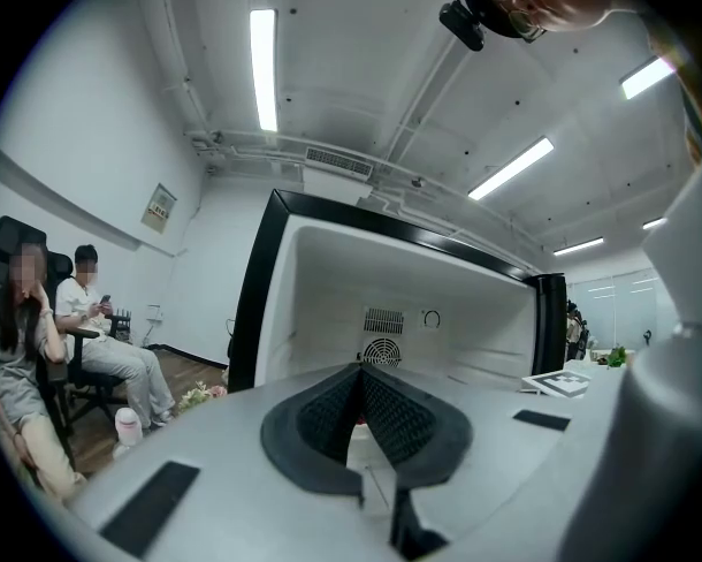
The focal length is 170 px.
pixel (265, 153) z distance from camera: 2.00 m.
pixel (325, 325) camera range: 0.32 m.
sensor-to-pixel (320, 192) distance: 2.46 m.
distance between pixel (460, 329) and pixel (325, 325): 0.29 m.
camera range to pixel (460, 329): 0.34 m.
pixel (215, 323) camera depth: 2.10 m.
